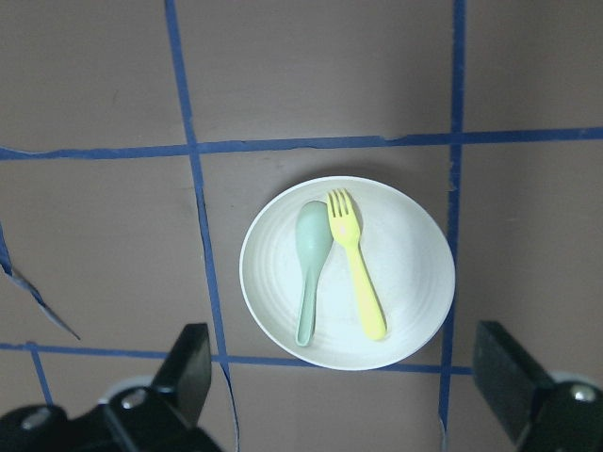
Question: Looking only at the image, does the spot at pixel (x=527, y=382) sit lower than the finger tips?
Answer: Yes.

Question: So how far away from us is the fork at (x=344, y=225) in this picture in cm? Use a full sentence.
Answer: The camera's distance to the fork comes out to 40.2 centimetres.

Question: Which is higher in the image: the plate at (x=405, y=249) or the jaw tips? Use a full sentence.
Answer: In the image, the plate at (x=405, y=249) appears higher than the jaw tips.

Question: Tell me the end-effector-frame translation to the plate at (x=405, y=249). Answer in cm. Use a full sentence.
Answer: The TCP reaches the plate at (x=405, y=249) after a tool-frame translation of 7.4 centimetres to the right, 3.8 centimetres down and 26.0 centimetres forward.

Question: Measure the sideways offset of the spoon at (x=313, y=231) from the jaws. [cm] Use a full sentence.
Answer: The side-to-side move that centers the gripper on the spoon is 1.3 centimetres to the left.

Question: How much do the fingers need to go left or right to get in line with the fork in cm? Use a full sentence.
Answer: Measured left/right from the fingertips, the fork sits 1.5 centimetres to the right.

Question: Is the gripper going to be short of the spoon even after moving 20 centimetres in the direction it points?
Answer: yes

